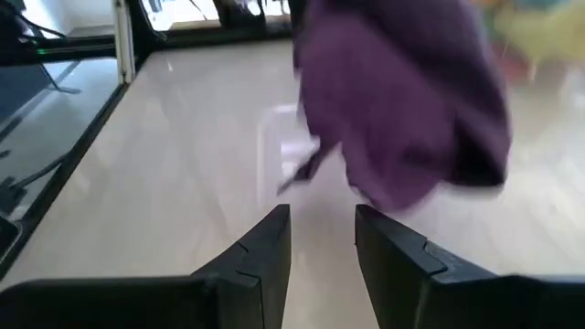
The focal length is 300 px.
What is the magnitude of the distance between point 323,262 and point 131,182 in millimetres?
219

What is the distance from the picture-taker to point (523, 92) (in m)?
0.406

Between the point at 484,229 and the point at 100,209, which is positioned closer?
the point at 484,229

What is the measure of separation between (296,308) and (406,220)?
0.123 m

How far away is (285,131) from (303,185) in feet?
0.299

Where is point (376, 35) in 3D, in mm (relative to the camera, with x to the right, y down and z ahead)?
(29, -49, 111)

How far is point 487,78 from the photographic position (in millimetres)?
109

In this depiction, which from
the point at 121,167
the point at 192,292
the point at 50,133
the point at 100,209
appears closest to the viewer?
the point at 192,292

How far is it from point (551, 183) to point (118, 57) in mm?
603

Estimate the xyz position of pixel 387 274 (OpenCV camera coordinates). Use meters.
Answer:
(0.023, 0.028, 0.077)

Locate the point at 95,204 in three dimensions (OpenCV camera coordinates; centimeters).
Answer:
(-20.3, 3.7, 29.6)

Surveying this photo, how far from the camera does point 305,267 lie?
0.241m

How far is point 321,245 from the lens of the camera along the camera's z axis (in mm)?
255

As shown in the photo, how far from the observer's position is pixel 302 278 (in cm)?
23.5

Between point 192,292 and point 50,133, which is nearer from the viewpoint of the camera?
point 192,292

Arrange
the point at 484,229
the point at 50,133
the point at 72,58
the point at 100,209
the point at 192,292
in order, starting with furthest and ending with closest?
1. the point at 72,58
2. the point at 50,133
3. the point at 100,209
4. the point at 484,229
5. the point at 192,292

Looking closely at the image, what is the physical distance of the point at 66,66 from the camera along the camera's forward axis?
54.7cm

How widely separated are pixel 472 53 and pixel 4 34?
698 millimetres

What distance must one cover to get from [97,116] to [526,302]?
1.592 feet

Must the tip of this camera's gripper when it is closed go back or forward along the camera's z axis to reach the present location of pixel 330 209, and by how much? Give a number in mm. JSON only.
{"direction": "forward", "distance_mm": 171}

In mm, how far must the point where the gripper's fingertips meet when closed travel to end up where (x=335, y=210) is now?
174

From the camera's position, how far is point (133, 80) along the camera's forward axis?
0.479 m

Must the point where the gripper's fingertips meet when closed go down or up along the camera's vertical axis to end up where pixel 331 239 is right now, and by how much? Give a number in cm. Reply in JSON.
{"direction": "down", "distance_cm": 4.4}

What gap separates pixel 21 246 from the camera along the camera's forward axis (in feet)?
0.860

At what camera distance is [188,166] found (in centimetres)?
33.0

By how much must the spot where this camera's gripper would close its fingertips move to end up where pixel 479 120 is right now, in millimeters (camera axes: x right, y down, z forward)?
(58, -36, 4)
